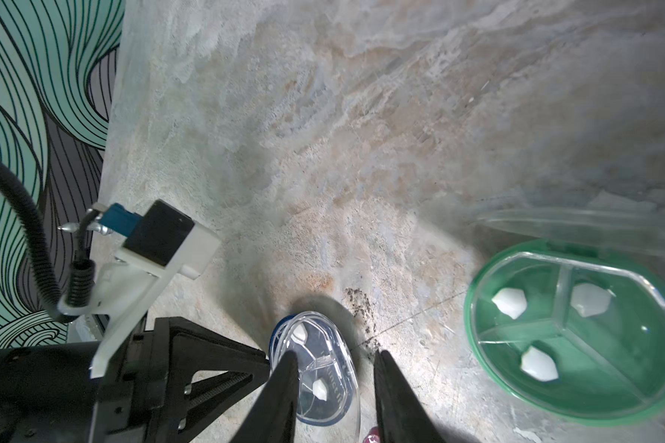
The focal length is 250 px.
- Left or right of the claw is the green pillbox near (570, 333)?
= right
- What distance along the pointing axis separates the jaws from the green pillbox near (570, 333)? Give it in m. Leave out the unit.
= 0.021
